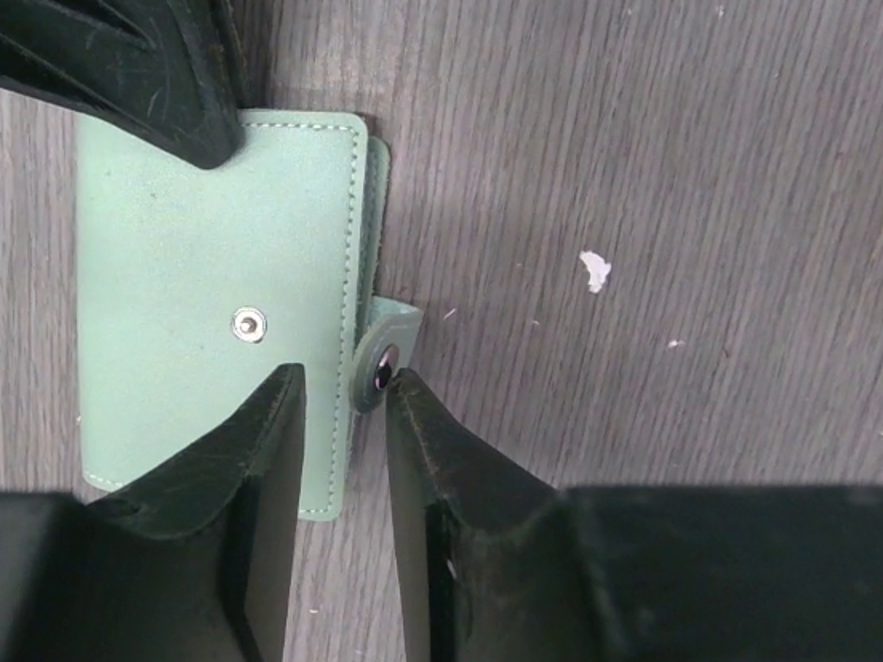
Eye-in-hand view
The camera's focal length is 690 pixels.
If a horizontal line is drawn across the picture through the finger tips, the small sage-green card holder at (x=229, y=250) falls above it.
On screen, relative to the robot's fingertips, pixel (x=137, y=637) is lower.
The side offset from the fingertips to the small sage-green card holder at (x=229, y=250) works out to 2.8 cm to the left.
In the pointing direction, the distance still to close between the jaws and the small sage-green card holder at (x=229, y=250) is 3.6 cm.
